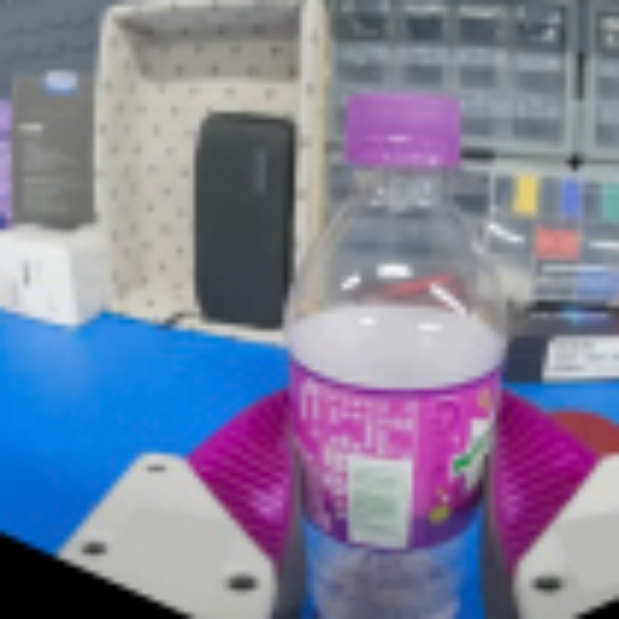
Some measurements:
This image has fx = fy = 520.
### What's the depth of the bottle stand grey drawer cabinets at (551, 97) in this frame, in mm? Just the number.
463

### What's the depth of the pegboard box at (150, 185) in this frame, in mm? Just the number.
604

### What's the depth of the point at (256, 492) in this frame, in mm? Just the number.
107

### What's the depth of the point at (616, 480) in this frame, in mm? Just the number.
92

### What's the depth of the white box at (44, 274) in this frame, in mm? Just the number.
526

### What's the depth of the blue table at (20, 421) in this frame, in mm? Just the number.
363

